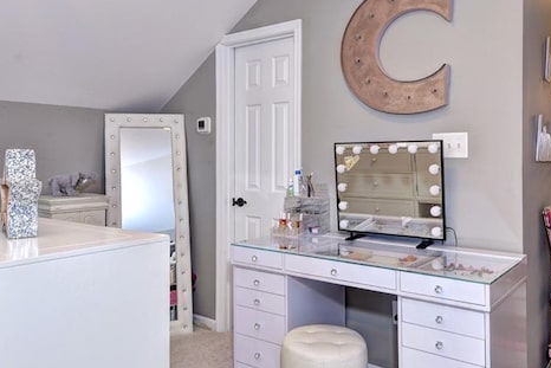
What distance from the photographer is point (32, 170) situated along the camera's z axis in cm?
184

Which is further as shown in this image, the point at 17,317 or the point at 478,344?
the point at 478,344

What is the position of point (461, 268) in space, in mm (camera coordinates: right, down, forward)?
(785, 354, 2065)

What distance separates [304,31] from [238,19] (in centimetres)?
61

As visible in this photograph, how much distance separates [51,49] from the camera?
2.88 metres

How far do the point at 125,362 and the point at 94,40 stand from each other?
6.73 ft

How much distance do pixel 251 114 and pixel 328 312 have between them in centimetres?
148

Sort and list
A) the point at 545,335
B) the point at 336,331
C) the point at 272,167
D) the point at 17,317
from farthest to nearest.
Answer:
the point at 272,167 > the point at 545,335 > the point at 336,331 > the point at 17,317

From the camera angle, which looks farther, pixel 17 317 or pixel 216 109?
pixel 216 109

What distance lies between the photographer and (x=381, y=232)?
263 centimetres

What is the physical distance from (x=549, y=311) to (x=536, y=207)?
779 mm

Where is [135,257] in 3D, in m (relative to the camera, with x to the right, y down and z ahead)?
(-0.52, 0.27, 1.80)

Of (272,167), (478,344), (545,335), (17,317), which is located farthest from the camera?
(272,167)

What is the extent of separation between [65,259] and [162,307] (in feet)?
1.51

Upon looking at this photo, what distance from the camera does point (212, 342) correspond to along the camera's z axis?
11.2ft

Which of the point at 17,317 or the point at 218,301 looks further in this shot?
the point at 218,301

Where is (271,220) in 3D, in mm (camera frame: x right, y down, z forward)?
(-30, 255, 3372)

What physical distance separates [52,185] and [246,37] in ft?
5.46

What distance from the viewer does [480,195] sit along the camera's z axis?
2410 millimetres

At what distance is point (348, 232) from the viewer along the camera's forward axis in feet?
9.18

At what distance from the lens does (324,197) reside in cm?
293

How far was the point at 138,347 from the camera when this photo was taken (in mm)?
1818

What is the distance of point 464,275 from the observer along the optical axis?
6.40 ft
